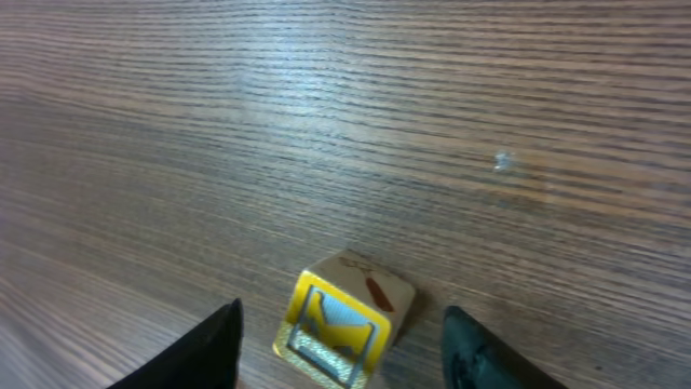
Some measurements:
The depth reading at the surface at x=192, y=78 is 0.15 metres.
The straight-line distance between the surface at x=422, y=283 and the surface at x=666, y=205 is 0.07 metres.
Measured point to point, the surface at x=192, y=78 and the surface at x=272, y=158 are 0.06 metres apart.
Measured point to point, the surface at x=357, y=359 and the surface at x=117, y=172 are 0.16 metres apart.
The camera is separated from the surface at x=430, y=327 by 0.12 metres.
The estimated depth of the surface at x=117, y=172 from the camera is 0.18 metres.
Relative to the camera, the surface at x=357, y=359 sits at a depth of 0.10 metres.
